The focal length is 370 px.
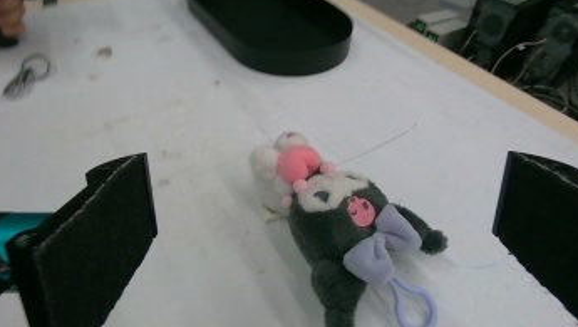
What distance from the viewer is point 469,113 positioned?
0.366m

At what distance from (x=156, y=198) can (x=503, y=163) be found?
0.974 ft

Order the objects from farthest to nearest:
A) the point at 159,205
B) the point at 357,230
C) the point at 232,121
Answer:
the point at 232,121
the point at 159,205
the point at 357,230

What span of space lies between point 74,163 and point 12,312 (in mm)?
124

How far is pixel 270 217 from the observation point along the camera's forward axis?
271 mm

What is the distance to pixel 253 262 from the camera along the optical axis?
0.246 m

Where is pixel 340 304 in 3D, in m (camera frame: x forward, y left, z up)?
(0.200, -0.028, -0.076)

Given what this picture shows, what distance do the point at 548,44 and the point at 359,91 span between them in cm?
146.7

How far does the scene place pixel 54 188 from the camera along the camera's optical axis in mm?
283

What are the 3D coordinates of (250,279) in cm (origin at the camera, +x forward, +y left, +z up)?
(23.7, 2.5, -7.5)

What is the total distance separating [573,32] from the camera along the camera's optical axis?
1345mm

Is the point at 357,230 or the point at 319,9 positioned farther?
the point at 319,9

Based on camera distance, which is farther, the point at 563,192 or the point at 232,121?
the point at 232,121

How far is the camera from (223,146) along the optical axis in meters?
0.322

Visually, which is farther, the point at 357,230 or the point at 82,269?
the point at 357,230

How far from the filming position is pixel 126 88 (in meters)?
0.380

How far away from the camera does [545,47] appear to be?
4.725 ft

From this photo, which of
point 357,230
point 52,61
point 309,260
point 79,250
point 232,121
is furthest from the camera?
point 52,61

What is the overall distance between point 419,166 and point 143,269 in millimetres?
229

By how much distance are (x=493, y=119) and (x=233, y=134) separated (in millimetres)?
255

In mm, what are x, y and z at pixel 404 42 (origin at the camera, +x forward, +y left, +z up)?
(500, -160, 167)

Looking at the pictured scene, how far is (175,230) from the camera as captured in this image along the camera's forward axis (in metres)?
0.261

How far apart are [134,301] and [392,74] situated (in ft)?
1.111
